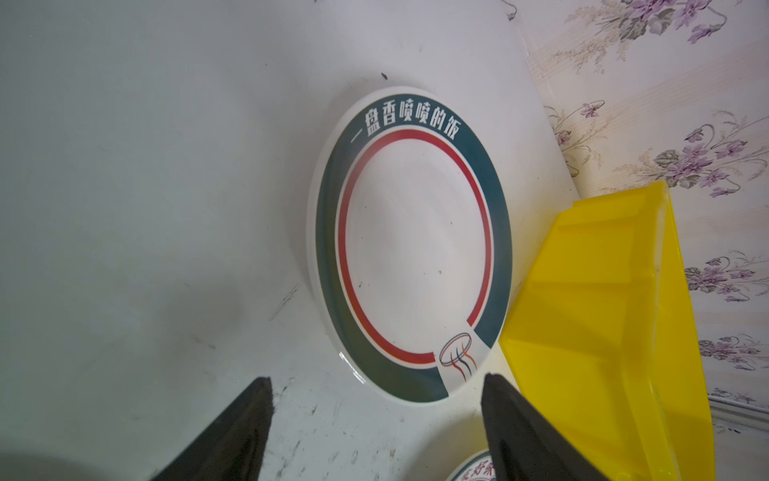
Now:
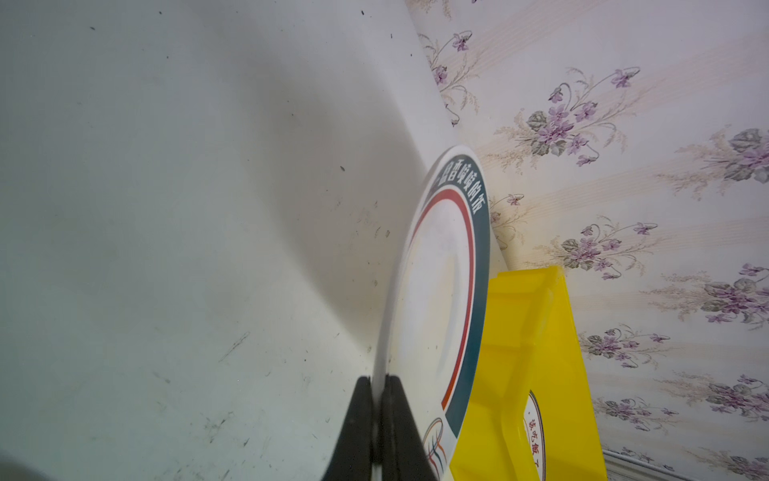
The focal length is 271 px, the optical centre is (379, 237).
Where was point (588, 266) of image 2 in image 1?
[691, 182]
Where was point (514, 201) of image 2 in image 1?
[591, 111]
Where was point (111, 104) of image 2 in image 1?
out of view
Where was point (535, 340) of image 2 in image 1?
[653, 271]
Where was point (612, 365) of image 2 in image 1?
[712, 300]
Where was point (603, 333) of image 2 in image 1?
[704, 264]
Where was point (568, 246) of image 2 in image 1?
[664, 160]
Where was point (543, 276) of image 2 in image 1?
[643, 196]
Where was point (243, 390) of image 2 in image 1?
[304, 352]
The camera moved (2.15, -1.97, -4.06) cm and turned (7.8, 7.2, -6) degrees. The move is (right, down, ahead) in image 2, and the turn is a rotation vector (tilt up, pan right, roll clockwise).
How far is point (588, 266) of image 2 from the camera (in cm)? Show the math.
Same point in image 1: (691, 182)
Lens distortion: small
Without the rotation = (691, 182) rotated by (-7.8, -7.2, 6) degrees = (621, 251)
Shift in x = 621 - 588 = 33 px
Pixels from centre = 621 - 379 = 242 px
Depth = (focal length × move right - pixels from centre × move ahead) / shift = (271 × 2.15 - 242 × (-4.06)) / 33 = (582.65 - (-982.52)) / 33 = 1565.17 / 33 = 47.4 cm
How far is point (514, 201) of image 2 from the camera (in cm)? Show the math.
Same point in image 1: (591, 111)
Lens distortion: small, but non-square pixels can throw off triangulation
Depth ≈ 45.3 cm
